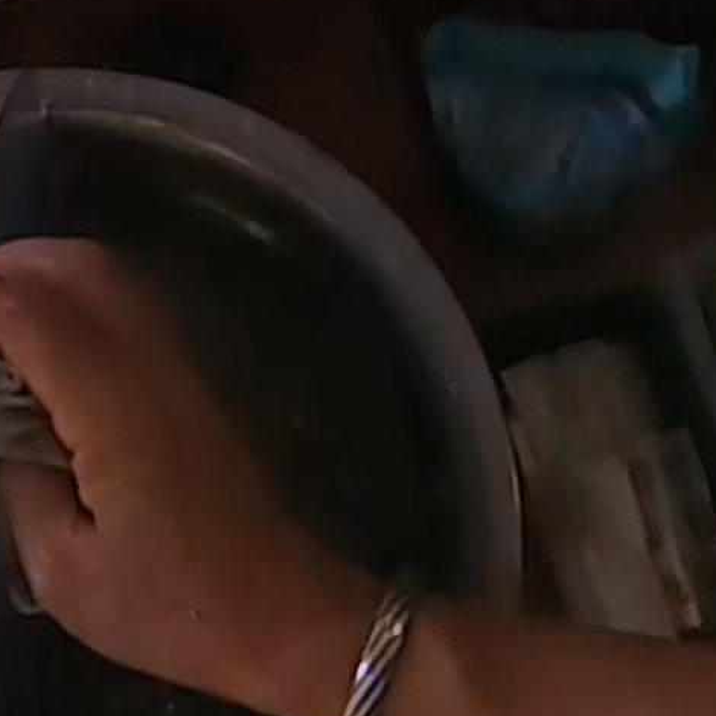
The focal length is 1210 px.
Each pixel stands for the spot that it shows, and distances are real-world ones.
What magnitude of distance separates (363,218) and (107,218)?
103 mm

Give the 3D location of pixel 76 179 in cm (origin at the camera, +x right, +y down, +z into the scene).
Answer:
(-10.9, -7.0, 46.7)

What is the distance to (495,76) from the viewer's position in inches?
18.91

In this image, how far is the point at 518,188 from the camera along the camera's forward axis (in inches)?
21.22

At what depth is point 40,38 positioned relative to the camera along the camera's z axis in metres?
0.571

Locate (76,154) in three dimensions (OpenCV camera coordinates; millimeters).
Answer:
(-109, -79, 465)

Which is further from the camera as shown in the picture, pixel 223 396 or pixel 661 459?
pixel 661 459

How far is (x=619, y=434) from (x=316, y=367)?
7.04 inches

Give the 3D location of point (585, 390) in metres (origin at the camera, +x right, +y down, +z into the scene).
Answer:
(0.110, 0.016, 0.584)

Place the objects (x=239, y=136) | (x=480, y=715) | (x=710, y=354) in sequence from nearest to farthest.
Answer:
(x=480, y=715) → (x=239, y=136) → (x=710, y=354)

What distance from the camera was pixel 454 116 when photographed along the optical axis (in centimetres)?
52.1

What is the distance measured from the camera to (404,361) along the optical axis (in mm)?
444

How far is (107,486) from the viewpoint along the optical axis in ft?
1.023

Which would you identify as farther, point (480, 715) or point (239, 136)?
point (239, 136)

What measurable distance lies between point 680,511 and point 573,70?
0.718ft

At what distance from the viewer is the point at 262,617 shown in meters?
0.324

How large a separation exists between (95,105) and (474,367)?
17.7 cm

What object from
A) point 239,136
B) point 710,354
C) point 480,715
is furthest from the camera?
point 710,354

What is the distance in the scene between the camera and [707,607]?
0.551 m

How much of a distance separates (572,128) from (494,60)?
0.051 metres

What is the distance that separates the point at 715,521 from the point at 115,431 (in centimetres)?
33.5

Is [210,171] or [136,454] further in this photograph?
[210,171]

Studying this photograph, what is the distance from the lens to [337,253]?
0.452m
